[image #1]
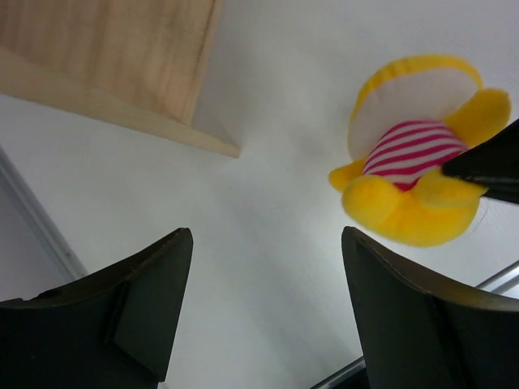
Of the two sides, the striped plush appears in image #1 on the right.
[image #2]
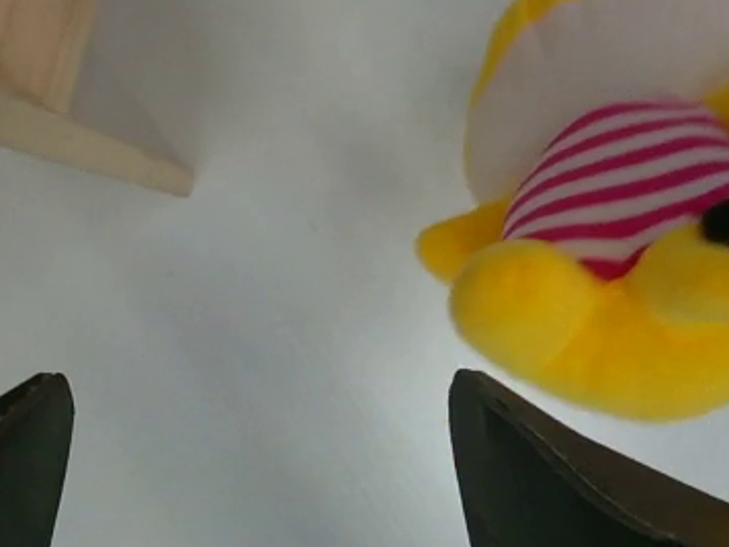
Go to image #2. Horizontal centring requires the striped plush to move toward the left.
